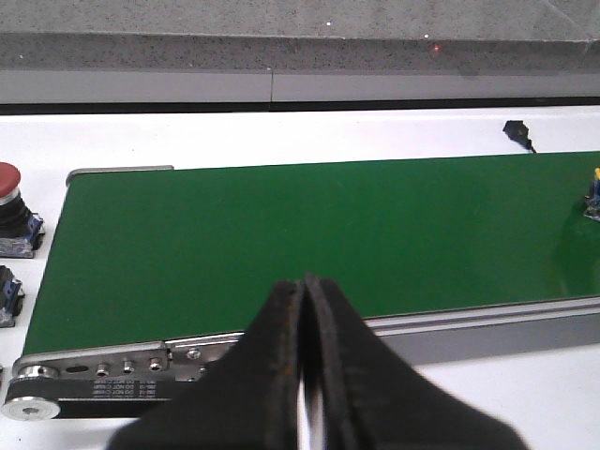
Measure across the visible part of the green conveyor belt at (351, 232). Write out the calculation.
Real size ≈ 40.0 cm
Edges: (47, 264), (582, 209)
Size in the image = sqrt((582 - 47)^2 + (264 - 209)^2) = 538 px
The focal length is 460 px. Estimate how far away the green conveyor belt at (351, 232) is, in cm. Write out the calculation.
Depth = focal length * real size / size in the image = 460 * 40.0 / 538 = 34.2 cm
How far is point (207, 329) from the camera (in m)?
0.275
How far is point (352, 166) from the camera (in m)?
0.394
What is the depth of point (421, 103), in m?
0.594
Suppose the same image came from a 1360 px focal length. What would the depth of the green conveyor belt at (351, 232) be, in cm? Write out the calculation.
Depth = focal length * real size / size in the image = 1360 * 40.0 / 538 = 101.1 cm
